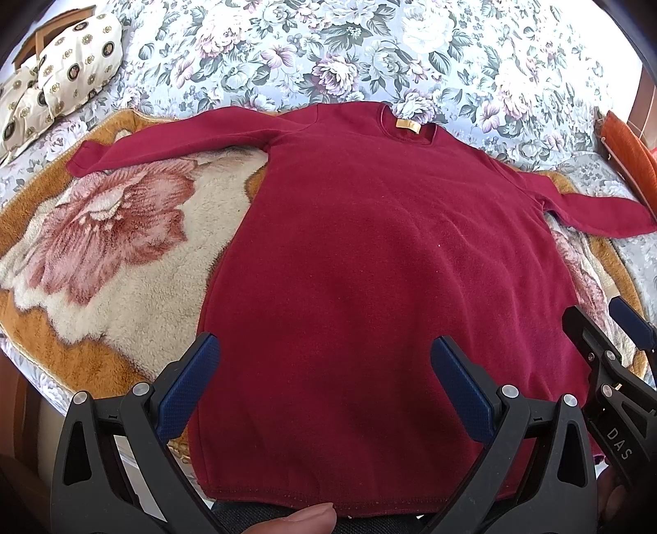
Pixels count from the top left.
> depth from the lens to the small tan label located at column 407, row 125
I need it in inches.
14.6 in.
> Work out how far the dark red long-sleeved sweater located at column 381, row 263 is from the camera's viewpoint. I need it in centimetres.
16.9 cm.
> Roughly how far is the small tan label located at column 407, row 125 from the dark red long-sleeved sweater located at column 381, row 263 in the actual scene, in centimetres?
33.4 cm.
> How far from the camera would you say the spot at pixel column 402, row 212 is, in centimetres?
20.6 cm.
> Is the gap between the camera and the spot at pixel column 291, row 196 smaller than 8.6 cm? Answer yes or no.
No.
